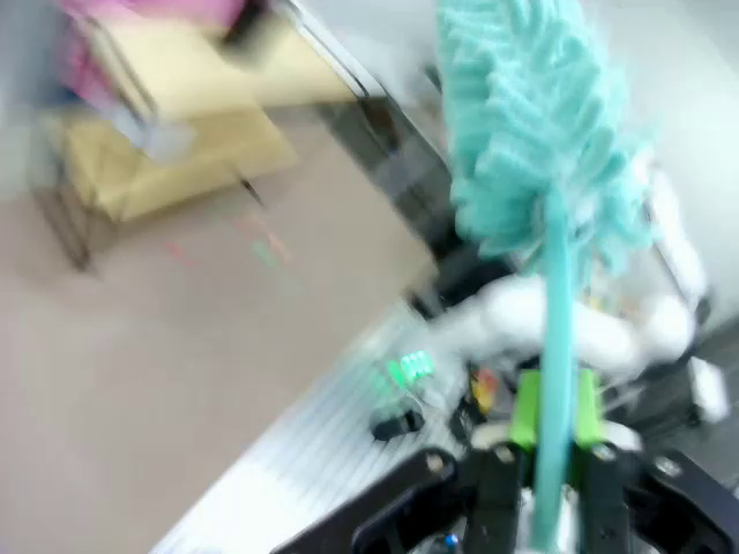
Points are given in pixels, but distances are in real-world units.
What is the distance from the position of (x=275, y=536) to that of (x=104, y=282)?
51.3cm

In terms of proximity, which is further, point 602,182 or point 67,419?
point 67,419

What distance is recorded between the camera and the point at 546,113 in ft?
0.464

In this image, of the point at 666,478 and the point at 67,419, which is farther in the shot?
the point at 67,419

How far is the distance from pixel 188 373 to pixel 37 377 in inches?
10.68

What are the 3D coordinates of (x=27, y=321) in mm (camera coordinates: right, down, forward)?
(-502, 33, 446)

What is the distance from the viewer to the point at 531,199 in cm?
15.5

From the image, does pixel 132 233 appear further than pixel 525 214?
Yes

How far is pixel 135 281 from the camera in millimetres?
654

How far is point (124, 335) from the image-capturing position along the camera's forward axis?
585 mm

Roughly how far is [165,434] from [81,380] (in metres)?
0.154

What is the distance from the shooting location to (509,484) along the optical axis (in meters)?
0.096

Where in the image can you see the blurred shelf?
[237, 147]

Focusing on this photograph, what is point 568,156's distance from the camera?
0.467 ft

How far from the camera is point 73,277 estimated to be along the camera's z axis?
0.547 m

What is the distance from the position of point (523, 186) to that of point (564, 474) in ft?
0.344

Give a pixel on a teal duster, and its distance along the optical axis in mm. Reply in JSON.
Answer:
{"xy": [543, 128], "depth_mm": 142}

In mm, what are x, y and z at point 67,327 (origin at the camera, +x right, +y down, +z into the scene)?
(-465, 43, 504)

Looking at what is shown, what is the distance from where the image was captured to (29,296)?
1.525 feet
